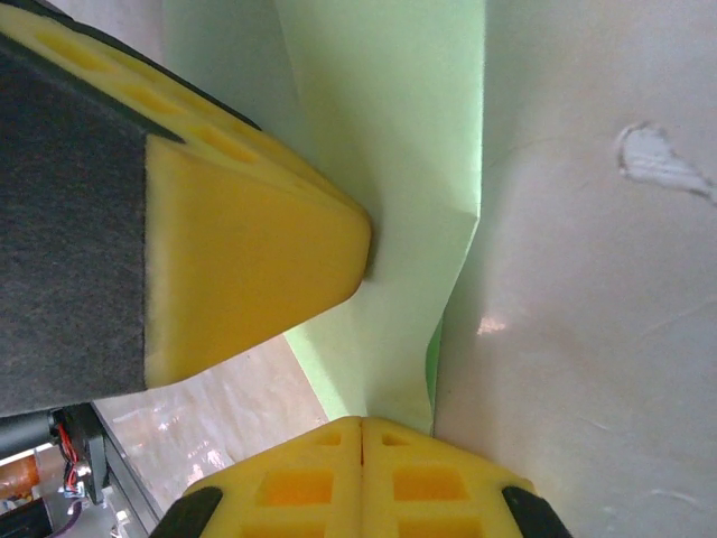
Work out how far the point at x=248, y=398 is from the camera's viewpoint.
A) 13.3 centimeters
B) 6.6 centimeters
A) 13.3 centimeters

Next, the distance between the point at x=538, y=330 and the point at x=403, y=330.
2.6 centimeters.

distance camera the point at x=406, y=66
A) 7.2 centimeters
B) 4.0 centimeters
C) 2.2 centimeters
A) 7.2 centimeters

Depth estimate for the point at x=506, y=140, please.
A) 3.0 centimeters
B) 6.2 centimeters
B) 6.2 centimeters

The point at x=403, y=330 is how far from the camera?
A) 8.3 centimeters
B) 4.2 centimeters
C) 16.2 centimeters
A) 8.3 centimeters

depth of the point at x=538, y=330
A) 3.7 centimeters
B) 2.2 centimeters
C) 6.4 centimeters
D) 10.9 centimeters
C) 6.4 centimeters

Quick one: depth of the point at x=309, y=286?
A) 2.5 centimeters
B) 1.5 centimeters
C) 4.3 centimeters
D) 7.3 centimeters
D) 7.3 centimeters

